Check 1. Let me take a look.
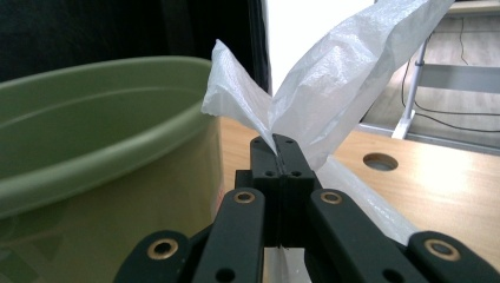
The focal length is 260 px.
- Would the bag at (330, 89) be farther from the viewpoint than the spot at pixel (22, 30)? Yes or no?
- no
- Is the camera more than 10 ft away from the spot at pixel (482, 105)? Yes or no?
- no
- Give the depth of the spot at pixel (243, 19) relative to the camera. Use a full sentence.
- From where the picture was taken, the spot at pixel (243, 19) is about 4.6 ft away.
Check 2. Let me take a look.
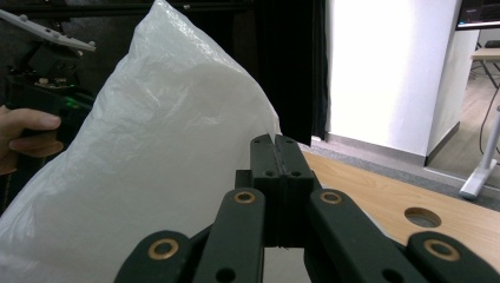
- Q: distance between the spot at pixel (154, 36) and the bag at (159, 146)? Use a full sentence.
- The real-world distance between the spot at pixel (154, 36) and the bag at (159, 146) is approximately 0.2 ft.
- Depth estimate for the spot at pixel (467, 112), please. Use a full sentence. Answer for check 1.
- The depth of the spot at pixel (467, 112) is 5.8 ft.
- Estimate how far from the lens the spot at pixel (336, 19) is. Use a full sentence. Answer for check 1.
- From the lens, the spot at pixel (336, 19) is about 5.0 ft away.
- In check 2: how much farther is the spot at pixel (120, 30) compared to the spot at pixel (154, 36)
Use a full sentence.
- The spot at pixel (120, 30) is more remote from the camera than the spot at pixel (154, 36) by 3.2 ft.
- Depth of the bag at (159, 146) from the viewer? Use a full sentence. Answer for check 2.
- From where the picture was taken, the bag at (159, 146) is about 0.4 ft away.
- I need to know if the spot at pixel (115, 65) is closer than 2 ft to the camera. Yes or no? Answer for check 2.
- no
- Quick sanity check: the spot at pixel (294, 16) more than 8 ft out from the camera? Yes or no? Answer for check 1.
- no
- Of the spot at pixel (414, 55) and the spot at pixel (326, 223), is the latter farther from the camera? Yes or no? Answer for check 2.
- no
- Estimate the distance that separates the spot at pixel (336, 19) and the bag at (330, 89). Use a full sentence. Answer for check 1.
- The 3D distance between the spot at pixel (336, 19) and the bag at (330, 89) comes to 5.4 ft.
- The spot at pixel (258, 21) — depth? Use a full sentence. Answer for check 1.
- By my estimate, the spot at pixel (258, 21) is 5.1 ft from the camera.
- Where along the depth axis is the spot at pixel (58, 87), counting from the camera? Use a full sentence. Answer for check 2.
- The camera sees the spot at pixel (58, 87) at a depth of 0.9 ft.
